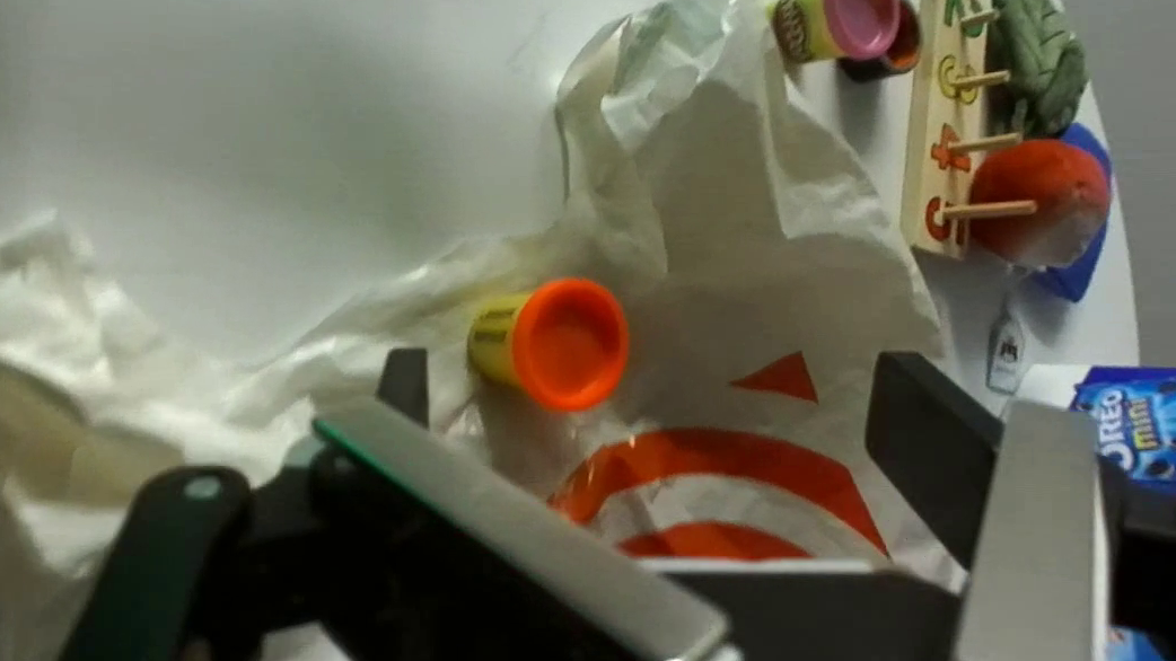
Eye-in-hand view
### which one closer to camera, the container or the bag?
The container.

### open gripper how much for the container?
About 6.2 centimetres.

